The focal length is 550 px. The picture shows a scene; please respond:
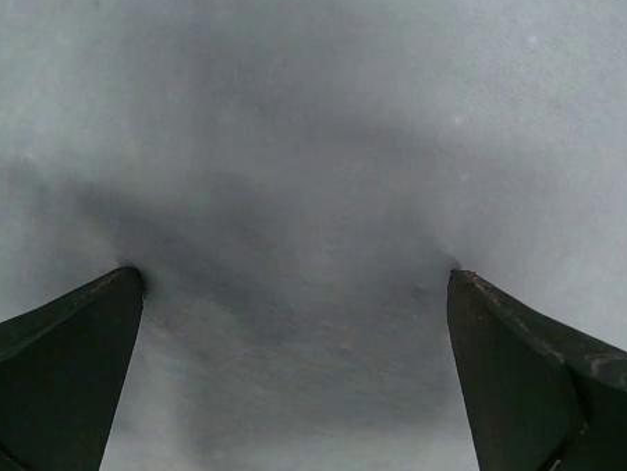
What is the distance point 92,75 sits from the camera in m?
0.13

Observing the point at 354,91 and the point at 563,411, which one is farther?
the point at 354,91

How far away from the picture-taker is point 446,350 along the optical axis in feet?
0.54

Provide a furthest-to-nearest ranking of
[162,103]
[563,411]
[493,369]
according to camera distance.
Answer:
[162,103] > [493,369] > [563,411]

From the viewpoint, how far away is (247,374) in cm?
16.4

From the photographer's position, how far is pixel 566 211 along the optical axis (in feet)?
0.49

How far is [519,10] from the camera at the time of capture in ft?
0.42

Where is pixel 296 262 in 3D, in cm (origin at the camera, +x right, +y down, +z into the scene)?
(-0.5, 0.7, 15.1)

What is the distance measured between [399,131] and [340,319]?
56 mm

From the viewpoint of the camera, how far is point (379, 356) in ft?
0.54

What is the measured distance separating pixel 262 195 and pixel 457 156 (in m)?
0.05

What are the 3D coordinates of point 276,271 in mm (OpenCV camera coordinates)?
(-10, 10, 152)

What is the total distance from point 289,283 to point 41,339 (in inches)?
2.76

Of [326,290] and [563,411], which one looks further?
[326,290]

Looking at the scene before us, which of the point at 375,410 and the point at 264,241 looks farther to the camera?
the point at 375,410

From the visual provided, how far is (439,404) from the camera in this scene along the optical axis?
0.17 m

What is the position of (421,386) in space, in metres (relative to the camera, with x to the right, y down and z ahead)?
(0.033, 0.046, 0.168)

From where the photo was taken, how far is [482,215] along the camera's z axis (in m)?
0.15

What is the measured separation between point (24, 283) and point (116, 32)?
7.3 cm

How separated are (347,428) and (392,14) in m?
0.12

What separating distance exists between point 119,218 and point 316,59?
0.216 ft

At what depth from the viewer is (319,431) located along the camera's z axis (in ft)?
0.57

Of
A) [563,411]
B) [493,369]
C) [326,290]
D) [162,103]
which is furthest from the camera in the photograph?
[326,290]
